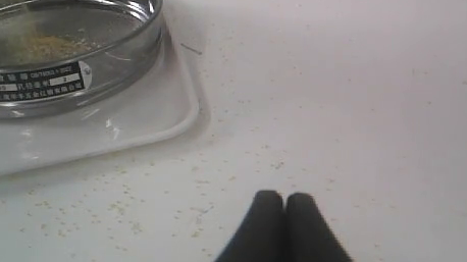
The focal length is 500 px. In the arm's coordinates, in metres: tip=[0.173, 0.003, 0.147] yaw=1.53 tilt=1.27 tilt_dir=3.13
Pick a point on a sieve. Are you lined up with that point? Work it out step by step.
Sieve: at (112, 71)
Going straight down, the gripper lands: below the picture
Offset right in the picture ≈ -0.140 m
Offset up in the picture ≈ 0.244 m
Picture right, in the arm's axes = (cos(yaw), sin(yaw)) = (cos(1.53), sin(1.53)) = (0.041, 0.999)
Picture up, in the arm's axes = (-sin(yaw), cos(yaw)) = (-0.999, 0.041)
Move = offset right × picture right + offset up × picture up = -0.140 × (0.041, 0.999) + 0.244 × (-0.999, 0.041) = (-0.249, -0.130) m
Target = tip + move = (0.173, 0.003) + (-0.249, -0.130) = (-0.076, -0.127) m
Length of the move = √((-0.249)² + (-0.130)²) = 0.281 m
Lined up (within 0.02 m)? 0.281 ≥ 0.02, so no
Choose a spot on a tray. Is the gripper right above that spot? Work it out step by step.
Tray: at (148, 122)
Going straight down, the gripper lands: below the picture
Offset right in the picture ≈ -0.115 m
Offset up in the picture ≈ 0.220 m
Picture right, in the arm's axes = (cos(yaw), sin(yaw)) = (cos(1.53), sin(1.53)) = (0.041, 0.999)
Picture up, in the arm's axes = (-sin(yaw), cos(yaw)) = (-0.999, 0.041)
Move = offset right × picture right + offset up × picture up = -0.115 × (0.041, 0.999) + 0.220 × (-0.999, 0.041) = (-0.224, -0.106) m
Target = tip + move = (0.173, 0.003) + (-0.224, -0.106) = (-0.051, -0.103) m
Length of the move = √((-0.224)² + (-0.106)²) = 0.248 m
Lined up (within 0.02 m)? 0.248 ≥ 0.02, so no
